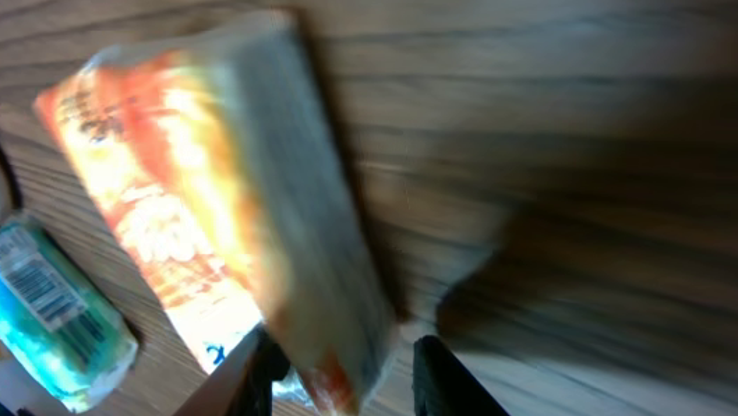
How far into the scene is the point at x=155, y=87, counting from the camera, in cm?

6.7cm

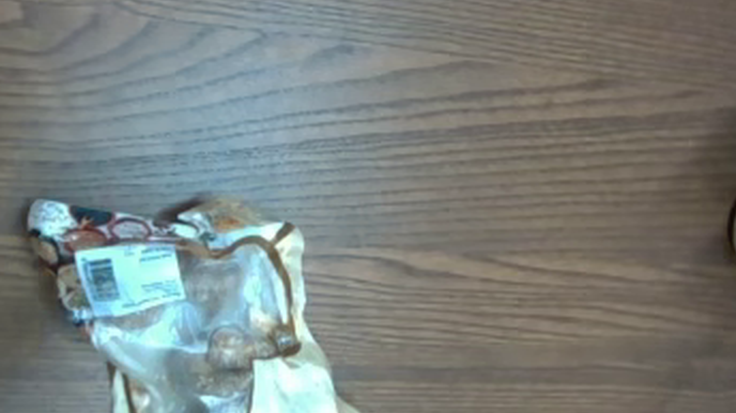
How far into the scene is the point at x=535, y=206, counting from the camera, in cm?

47.6cm

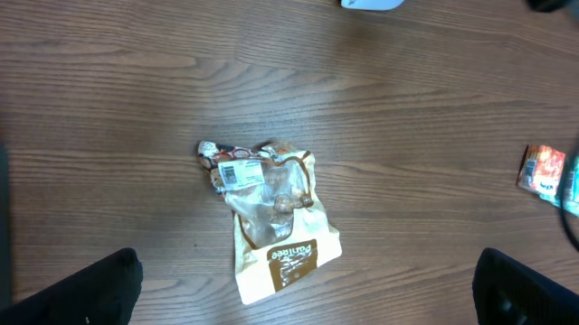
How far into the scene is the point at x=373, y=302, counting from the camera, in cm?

45.6cm

